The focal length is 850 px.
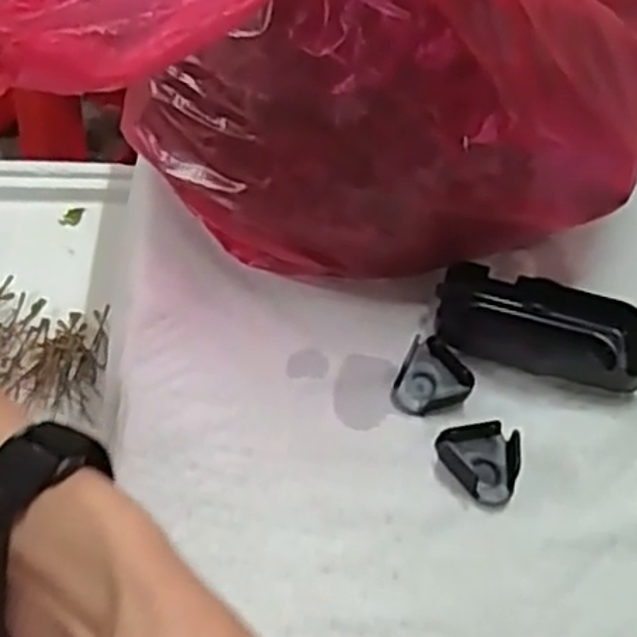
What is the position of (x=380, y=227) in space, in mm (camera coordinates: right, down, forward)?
(31, -47, 428)

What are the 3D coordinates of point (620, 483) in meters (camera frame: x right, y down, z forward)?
(0.145, 0.076, 0.431)

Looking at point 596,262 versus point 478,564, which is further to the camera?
point 596,262

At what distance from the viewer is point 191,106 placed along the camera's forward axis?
0.44 metres

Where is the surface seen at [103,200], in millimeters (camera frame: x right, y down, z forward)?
(-261, -146, 1024)

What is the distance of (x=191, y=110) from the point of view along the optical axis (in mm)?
441

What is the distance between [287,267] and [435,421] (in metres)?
0.12

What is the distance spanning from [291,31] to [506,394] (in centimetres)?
21.5

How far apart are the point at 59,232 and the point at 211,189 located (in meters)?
0.61

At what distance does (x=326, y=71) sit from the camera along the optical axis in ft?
1.32

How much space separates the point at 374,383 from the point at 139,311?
128mm

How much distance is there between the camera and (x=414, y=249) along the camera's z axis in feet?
1.48

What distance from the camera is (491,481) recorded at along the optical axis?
16.37 inches

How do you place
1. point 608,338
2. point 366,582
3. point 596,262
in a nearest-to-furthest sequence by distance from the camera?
point 366,582 → point 608,338 → point 596,262

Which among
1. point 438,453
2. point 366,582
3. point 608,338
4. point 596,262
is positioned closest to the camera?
point 366,582

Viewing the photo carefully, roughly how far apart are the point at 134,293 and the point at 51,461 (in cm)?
18.2

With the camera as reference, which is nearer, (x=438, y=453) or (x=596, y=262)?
(x=438, y=453)

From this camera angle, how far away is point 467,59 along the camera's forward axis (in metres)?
0.41

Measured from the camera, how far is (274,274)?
48.8 centimetres

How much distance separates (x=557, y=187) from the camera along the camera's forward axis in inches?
17.09

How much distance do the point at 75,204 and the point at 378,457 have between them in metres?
0.71

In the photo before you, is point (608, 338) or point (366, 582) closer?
point (366, 582)

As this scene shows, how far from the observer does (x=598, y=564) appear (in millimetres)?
401
